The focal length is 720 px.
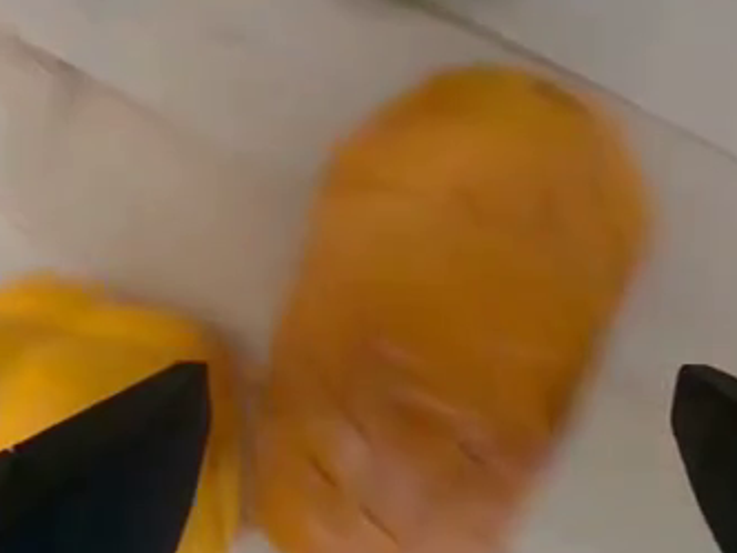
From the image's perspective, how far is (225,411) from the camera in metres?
0.15

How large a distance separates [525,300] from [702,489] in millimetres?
36

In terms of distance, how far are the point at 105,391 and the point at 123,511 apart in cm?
4.0

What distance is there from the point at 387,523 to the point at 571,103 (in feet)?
0.26

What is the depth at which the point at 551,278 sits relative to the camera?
0.11 m

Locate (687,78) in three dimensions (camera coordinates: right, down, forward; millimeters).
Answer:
(55, -34, 123)

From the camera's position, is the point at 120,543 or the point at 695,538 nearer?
the point at 120,543

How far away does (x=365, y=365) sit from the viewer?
11.7 centimetres

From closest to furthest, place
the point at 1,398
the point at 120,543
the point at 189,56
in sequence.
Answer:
the point at 120,543
the point at 1,398
the point at 189,56

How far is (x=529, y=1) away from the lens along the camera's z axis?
125 mm

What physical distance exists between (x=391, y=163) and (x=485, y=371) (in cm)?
3.6

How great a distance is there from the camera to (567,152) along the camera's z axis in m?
0.11

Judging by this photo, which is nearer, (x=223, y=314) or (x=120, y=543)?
(x=120, y=543)

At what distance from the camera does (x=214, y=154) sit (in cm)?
14.5

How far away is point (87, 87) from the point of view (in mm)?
147

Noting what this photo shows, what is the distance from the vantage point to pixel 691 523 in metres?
0.14

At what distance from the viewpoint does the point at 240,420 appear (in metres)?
0.15

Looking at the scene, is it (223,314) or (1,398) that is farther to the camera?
(223,314)

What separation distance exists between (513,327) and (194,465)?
0.169 feet

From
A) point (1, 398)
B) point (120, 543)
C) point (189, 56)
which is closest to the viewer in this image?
point (120, 543)

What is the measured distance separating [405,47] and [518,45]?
2.0 centimetres

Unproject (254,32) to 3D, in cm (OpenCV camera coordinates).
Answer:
(-2.2, -4.6, 13.7)

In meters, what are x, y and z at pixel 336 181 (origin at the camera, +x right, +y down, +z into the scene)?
(-0.005, -0.016, 0.124)
